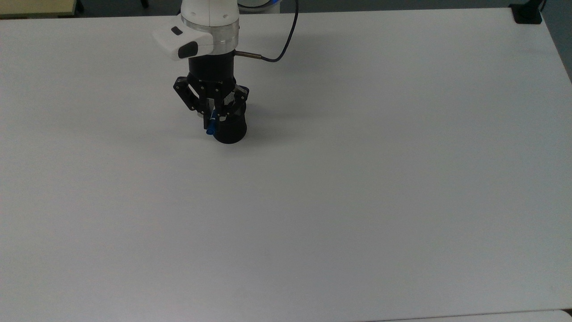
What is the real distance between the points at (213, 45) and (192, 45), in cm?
3.4
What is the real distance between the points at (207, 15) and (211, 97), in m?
0.17
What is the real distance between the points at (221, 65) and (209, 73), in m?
0.02
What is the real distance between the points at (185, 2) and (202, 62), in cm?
9.3
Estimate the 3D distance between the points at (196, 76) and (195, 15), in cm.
10.9
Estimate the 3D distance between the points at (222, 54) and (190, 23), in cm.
7.2
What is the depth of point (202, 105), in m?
0.72
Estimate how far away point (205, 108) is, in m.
0.73
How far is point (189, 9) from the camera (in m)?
0.57
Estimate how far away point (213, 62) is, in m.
0.63
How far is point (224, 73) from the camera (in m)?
0.65
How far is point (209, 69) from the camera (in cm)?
64.0
